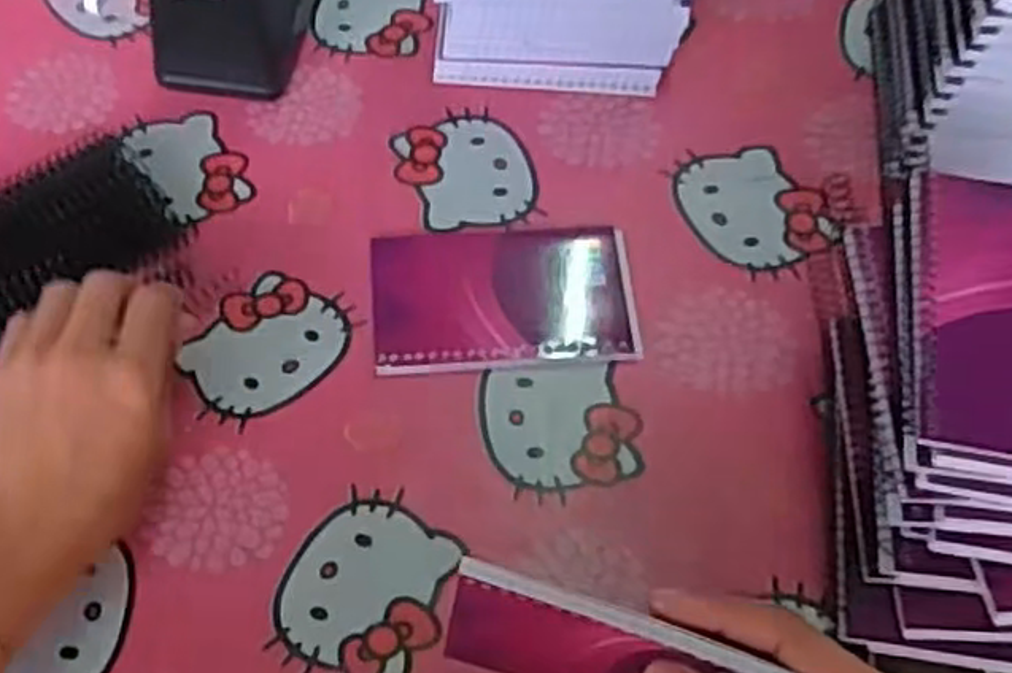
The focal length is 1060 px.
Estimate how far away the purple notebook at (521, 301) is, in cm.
53.6
